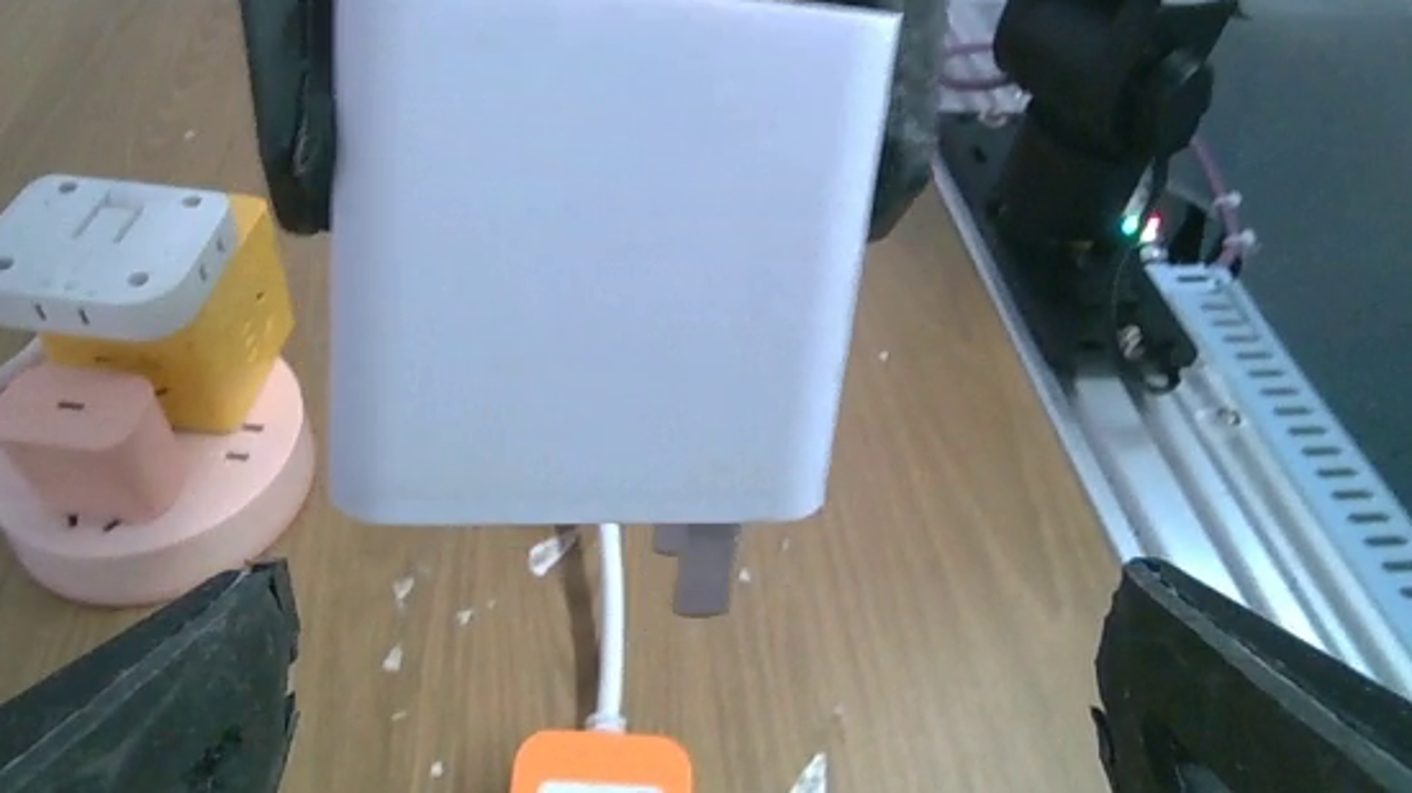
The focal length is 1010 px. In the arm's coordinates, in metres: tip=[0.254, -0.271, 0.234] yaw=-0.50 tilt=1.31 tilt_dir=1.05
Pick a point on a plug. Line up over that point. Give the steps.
Plug: pixel (137, 273)
Where the gripper would land: below the image
Offset right in the image: about -0.151 m
Offset up in the image: about 0.170 m
Image right, in the arm's axes = (cos(yaw), sin(yaw)) = (cos(-0.50), sin(-0.50)) = (0.878, -0.479)
Image up, in the arm's axes = (-sin(yaw), cos(yaw)) = (0.479, 0.878)
Move = offset right * image right + offset up * image up = -0.151 * (0.878, -0.479) + 0.170 * (0.479, 0.878) = (-0.051, 0.222) m
Target = tip + move = (0.254, -0.271) + (-0.051, 0.222) = (0.203, -0.049) m
Distance to move = sqrt((-0.051)^2 + 0.222^2) = 0.228 m
Lined up before the move (within 0.02 m)? 0.228 >= 0.02, so no
